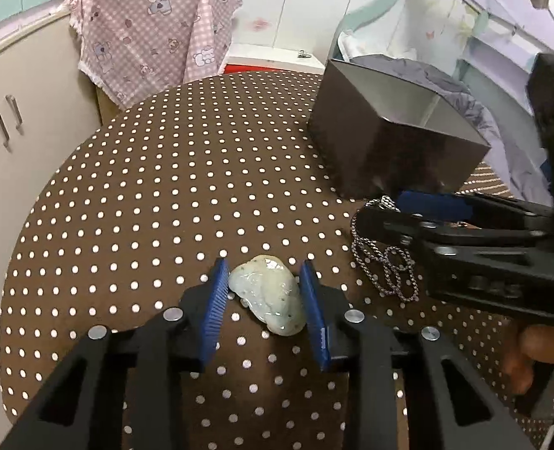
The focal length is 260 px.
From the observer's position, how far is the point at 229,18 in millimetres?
931

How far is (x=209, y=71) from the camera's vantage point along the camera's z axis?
0.72m

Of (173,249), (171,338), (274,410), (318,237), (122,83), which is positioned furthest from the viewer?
(122,83)

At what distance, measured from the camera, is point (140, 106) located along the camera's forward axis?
19.6 centimetres

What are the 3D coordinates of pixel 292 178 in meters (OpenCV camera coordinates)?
(0.011, -0.032, 0.180)

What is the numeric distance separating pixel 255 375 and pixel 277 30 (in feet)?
5.54

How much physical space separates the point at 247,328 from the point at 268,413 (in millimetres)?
42

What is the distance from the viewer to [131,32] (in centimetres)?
58.2

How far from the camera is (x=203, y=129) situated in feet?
0.63

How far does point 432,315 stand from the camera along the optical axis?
5.40 inches

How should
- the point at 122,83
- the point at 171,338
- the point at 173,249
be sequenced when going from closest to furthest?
the point at 171,338 → the point at 173,249 → the point at 122,83

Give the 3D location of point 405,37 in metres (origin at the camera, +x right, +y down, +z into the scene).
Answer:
(0.931, -1.277, 1.290)

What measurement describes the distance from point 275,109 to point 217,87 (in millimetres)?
70

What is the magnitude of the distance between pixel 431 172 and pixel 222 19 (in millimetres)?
1184

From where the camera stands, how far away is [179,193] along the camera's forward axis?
0.15 m

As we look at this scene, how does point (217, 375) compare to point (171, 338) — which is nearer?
point (171, 338)

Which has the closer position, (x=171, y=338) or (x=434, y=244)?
(x=171, y=338)

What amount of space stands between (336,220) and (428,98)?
18.5cm

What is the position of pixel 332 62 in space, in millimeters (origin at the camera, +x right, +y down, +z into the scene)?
(46, -129, 175)

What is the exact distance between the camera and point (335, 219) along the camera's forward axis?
167mm

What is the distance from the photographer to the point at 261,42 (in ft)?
4.28

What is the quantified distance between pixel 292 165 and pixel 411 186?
0.316 feet

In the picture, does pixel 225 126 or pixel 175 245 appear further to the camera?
pixel 225 126
